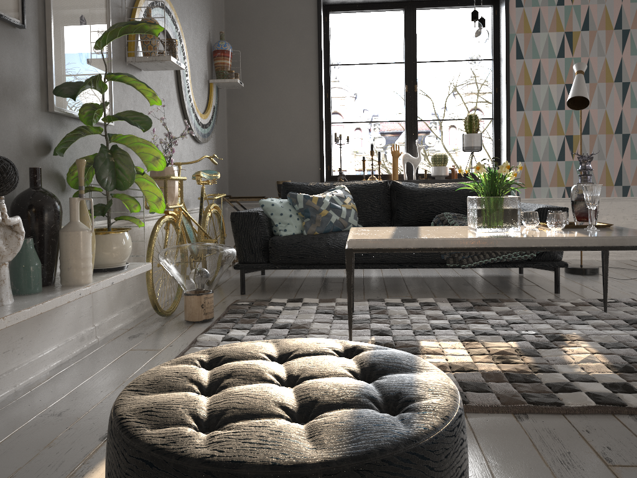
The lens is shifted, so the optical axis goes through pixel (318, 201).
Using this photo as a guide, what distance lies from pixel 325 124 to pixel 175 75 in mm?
1961

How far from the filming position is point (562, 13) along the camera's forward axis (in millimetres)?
5231

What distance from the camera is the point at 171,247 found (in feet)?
10.1

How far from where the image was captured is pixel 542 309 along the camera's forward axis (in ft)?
10.5

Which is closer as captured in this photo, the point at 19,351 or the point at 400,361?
the point at 400,361

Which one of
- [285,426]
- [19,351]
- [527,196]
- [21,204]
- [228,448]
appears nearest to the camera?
[228,448]

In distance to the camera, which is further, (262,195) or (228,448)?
(262,195)

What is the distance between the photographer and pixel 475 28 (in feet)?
8.77

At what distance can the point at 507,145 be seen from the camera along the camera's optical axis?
5269 millimetres

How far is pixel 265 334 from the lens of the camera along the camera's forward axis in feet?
9.01

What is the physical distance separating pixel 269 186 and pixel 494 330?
3.19 metres

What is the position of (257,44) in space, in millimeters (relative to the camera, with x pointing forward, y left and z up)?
(5461, 608, 1556)

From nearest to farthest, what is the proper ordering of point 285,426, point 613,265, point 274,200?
point 285,426 → point 274,200 → point 613,265

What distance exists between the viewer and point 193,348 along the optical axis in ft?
8.25

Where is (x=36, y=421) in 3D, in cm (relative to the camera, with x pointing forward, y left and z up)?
(180, 92, -72)

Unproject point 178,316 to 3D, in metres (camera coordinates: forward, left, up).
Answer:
(3.24, 0.82, -0.68)

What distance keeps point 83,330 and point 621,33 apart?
5225 millimetres

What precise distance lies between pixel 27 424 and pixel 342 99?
3527cm

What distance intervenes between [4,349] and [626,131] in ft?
17.4

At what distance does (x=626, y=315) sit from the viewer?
2.99 metres

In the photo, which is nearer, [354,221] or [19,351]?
[19,351]

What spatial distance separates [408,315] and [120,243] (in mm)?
1598

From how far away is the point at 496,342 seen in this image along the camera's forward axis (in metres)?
2.55
